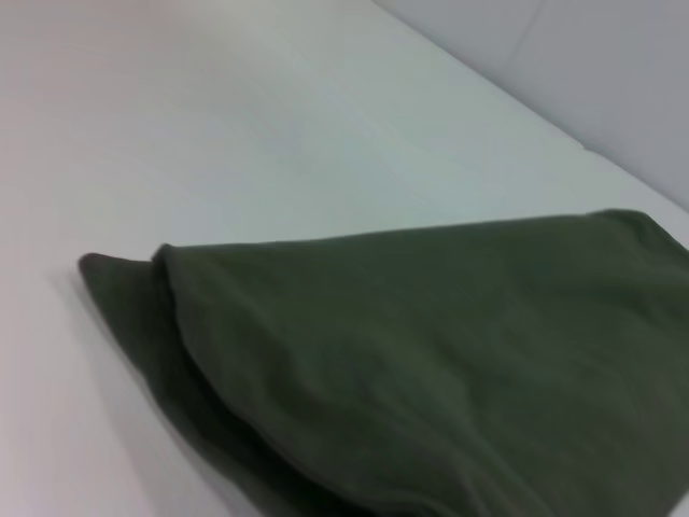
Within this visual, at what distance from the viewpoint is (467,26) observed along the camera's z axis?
1098mm

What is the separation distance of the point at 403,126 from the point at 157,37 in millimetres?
253

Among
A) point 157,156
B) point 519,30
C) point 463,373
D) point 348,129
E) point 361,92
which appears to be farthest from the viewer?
point 519,30

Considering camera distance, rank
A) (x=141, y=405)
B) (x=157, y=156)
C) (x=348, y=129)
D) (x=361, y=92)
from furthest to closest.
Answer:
1. (x=361, y=92)
2. (x=348, y=129)
3. (x=157, y=156)
4. (x=141, y=405)

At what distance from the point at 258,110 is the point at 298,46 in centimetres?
25.9

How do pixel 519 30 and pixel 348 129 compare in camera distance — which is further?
pixel 519 30

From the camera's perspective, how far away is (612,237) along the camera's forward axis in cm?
59.2

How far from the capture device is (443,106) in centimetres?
82.5

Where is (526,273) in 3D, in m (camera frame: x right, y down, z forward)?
(0.136, 0.007, 0.471)

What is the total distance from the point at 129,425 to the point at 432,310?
0.192 meters

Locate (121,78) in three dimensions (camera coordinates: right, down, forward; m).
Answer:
(-0.160, -0.137, 0.490)

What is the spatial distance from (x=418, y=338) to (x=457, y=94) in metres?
0.638

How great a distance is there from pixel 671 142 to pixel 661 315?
1.622 feet

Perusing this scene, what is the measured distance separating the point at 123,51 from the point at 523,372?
40.2 cm

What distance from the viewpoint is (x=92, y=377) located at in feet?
0.809

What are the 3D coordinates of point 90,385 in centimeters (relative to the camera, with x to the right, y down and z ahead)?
(-9.1, 4.5, 24.3)

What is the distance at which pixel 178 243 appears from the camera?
0.341 m

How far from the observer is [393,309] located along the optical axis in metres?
0.360

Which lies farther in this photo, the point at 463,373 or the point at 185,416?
the point at 463,373

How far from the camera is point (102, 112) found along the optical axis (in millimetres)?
432

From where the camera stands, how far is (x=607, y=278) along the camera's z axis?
51.3cm

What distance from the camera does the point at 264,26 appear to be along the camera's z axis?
0.784 metres

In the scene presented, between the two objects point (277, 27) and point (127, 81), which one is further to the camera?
point (277, 27)
